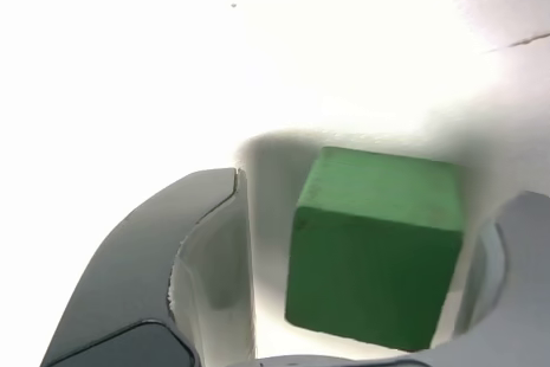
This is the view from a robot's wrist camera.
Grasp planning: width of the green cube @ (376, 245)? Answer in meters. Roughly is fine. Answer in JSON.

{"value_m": 0.04}

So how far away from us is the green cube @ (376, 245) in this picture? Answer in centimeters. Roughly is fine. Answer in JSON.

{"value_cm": 11}

